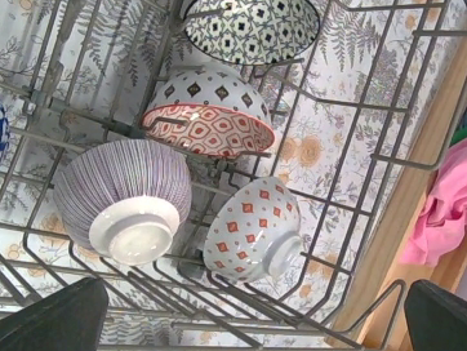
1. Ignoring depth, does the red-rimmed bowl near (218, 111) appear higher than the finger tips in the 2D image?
Yes.
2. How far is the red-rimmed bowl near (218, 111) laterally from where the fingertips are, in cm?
3.5 cm left to line up with the red-rimmed bowl near (218, 111).
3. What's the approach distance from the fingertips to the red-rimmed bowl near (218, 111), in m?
Approximately 0.251 m.
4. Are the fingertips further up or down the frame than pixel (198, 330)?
The fingertips are further up in the frame.
